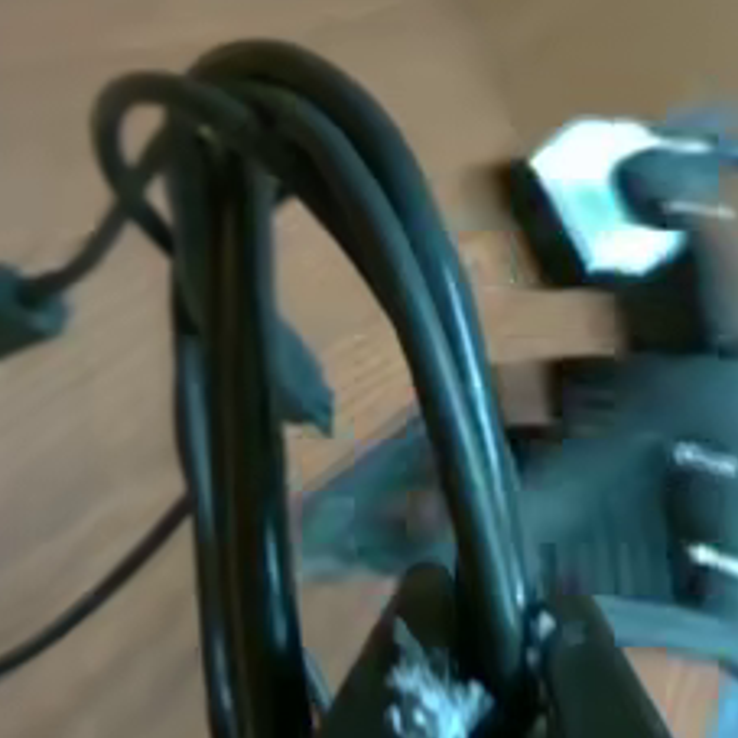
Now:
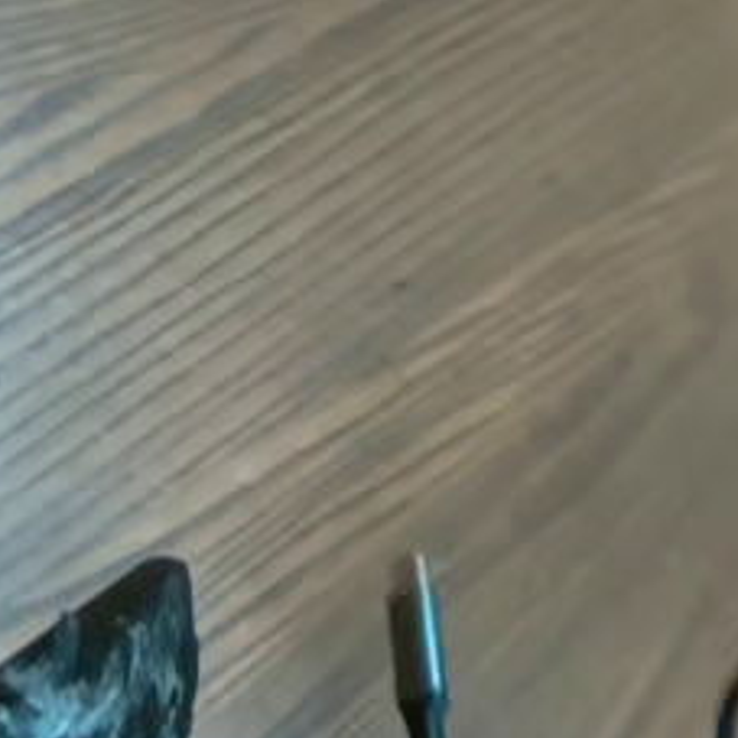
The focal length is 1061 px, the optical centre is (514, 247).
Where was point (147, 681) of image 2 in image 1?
on the gripper
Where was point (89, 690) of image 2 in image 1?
on the gripper
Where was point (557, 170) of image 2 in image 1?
[100, 443]
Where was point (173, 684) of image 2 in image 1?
on the gripper
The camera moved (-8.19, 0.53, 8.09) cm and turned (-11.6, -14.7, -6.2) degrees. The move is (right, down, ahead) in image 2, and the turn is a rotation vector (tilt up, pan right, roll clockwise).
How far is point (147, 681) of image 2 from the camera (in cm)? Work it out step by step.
In image 1: it moves with the camera, so can't triangulate
Estimated depth ≈ 8.3 cm
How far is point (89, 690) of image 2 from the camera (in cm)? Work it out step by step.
In image 1: it moves with the camera, so can't triangulate
Estimated depth ≈ 7.1 cm
